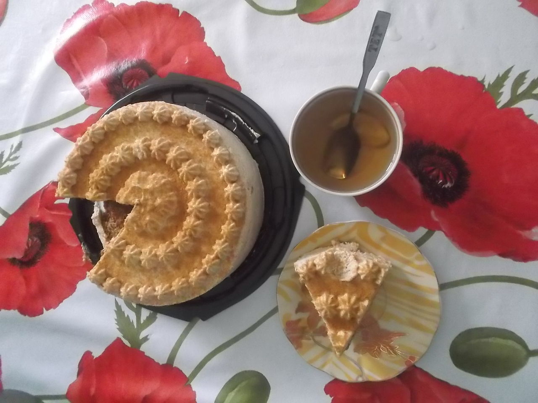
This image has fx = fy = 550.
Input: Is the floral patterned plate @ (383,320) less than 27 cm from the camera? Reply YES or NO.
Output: NO
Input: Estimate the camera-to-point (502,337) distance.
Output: about 50.4 cm
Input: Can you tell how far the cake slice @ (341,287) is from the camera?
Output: about 49.1 cm
